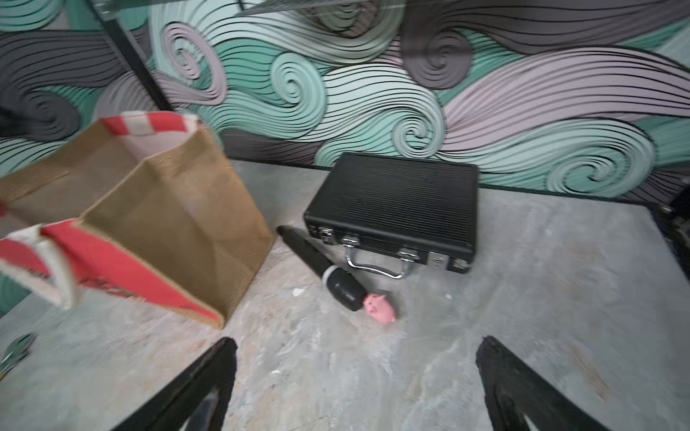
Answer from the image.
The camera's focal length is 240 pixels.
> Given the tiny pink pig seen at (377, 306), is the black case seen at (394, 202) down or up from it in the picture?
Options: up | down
up
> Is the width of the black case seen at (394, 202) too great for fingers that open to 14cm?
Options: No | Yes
Yes
